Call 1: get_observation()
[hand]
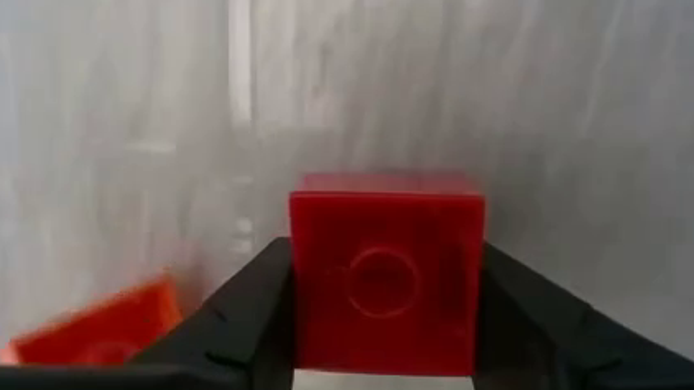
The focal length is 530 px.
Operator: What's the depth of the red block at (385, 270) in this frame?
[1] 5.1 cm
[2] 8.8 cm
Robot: 2
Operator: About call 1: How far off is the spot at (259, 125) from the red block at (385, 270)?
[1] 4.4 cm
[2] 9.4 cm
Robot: 1
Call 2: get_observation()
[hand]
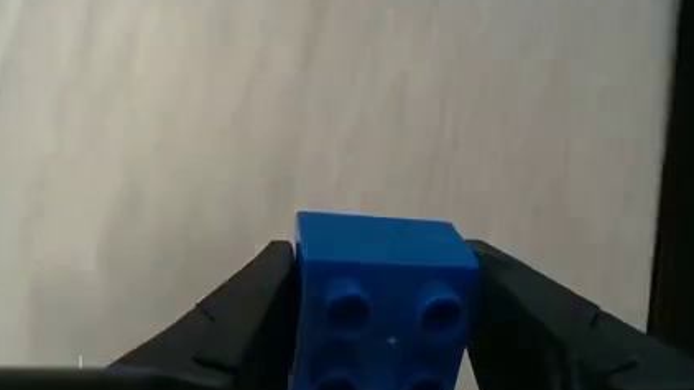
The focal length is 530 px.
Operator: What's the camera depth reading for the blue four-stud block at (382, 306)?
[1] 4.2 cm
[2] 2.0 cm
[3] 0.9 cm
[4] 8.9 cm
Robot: 4
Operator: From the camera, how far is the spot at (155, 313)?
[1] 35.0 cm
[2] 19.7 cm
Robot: 2
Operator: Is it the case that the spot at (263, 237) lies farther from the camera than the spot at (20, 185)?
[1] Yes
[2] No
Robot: 1
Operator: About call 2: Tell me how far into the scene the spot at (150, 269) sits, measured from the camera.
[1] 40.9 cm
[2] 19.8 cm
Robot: 2
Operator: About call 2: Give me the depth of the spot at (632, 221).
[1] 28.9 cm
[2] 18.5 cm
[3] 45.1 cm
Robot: 1
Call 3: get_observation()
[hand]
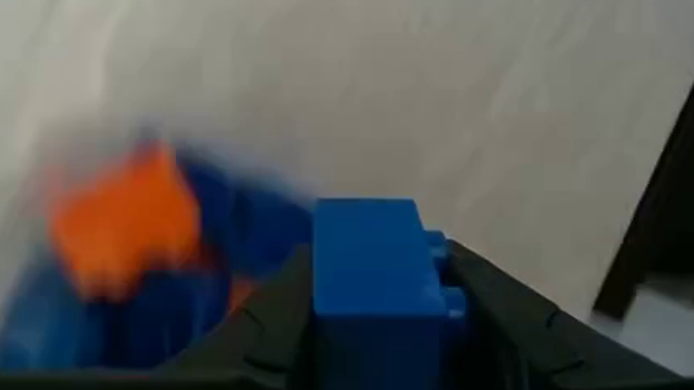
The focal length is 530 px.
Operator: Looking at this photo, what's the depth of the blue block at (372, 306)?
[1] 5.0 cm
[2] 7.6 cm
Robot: 2
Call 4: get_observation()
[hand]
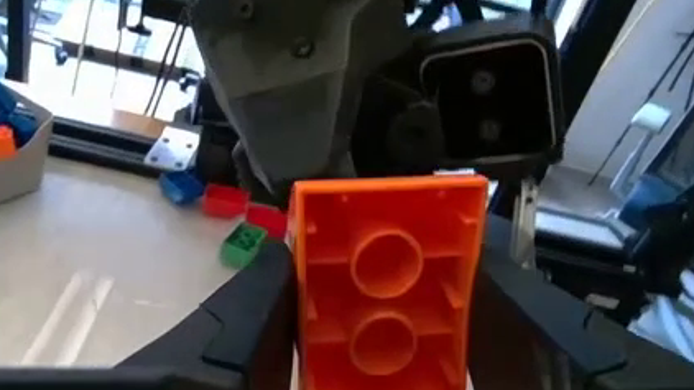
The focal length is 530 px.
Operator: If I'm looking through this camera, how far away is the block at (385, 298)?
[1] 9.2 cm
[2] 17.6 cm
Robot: 1
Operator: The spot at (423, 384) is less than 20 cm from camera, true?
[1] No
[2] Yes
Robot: 2
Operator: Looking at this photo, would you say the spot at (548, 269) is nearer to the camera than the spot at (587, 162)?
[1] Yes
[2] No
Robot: 1
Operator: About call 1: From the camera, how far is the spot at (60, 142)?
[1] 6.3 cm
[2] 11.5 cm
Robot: 2
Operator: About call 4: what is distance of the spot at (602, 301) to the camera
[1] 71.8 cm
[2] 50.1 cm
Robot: 1
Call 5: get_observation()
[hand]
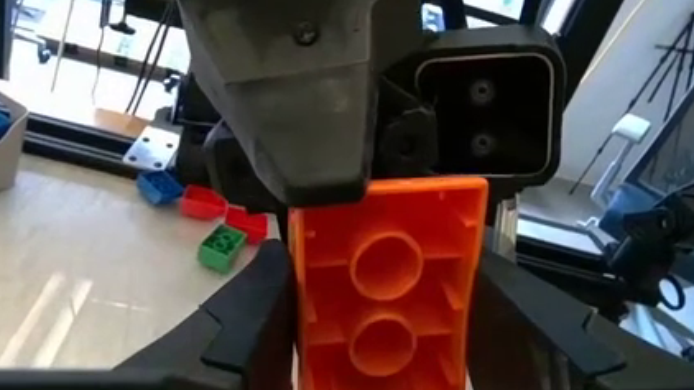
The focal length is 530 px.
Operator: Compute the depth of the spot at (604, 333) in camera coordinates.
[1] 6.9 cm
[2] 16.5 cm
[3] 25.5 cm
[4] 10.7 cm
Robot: 1
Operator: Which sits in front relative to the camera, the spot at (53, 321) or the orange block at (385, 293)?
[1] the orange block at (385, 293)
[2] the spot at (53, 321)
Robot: 1
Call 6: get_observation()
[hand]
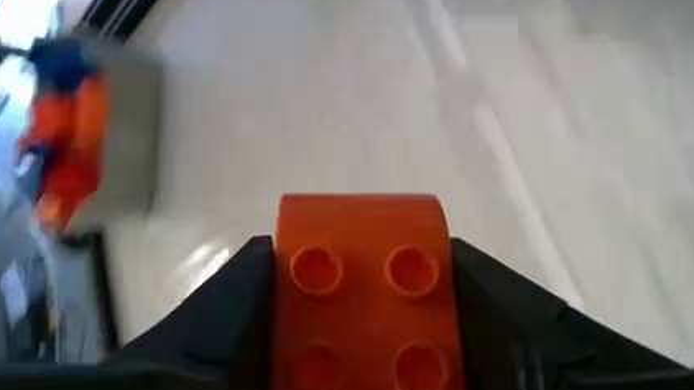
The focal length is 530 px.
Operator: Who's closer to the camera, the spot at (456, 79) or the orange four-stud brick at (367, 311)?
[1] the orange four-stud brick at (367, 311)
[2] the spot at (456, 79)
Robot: 1
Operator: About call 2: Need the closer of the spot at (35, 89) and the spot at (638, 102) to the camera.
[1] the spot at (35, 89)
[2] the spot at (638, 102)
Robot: 1
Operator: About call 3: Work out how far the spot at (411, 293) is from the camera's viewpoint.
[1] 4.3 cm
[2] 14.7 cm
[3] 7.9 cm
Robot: 3
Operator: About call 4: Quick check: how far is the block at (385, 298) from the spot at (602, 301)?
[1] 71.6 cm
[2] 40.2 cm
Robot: 1
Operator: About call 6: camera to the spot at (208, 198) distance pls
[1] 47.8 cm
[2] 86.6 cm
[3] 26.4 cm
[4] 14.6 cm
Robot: 1
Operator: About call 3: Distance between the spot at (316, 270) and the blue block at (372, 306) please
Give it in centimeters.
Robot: 1.1 cm
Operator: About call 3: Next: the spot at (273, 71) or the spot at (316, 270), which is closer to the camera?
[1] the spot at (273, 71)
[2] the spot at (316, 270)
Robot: 2
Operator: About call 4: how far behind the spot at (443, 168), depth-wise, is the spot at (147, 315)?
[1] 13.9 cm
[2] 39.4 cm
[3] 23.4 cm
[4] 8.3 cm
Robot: 3
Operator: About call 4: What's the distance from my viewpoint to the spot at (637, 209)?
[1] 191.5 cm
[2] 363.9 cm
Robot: 1
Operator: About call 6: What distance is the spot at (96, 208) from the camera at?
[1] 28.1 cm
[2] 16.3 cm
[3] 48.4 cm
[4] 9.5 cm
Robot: 3
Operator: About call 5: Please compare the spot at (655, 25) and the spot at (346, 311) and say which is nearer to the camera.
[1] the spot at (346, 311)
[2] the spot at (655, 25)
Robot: 1
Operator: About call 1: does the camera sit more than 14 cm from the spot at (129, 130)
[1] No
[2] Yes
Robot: 1
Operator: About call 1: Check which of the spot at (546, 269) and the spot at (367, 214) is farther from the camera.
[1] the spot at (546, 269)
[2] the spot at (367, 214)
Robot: 1
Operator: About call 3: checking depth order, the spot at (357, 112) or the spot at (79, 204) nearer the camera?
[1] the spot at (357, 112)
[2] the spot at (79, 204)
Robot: 2
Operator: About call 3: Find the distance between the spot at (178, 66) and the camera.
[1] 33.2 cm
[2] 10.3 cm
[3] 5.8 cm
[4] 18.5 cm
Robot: 4
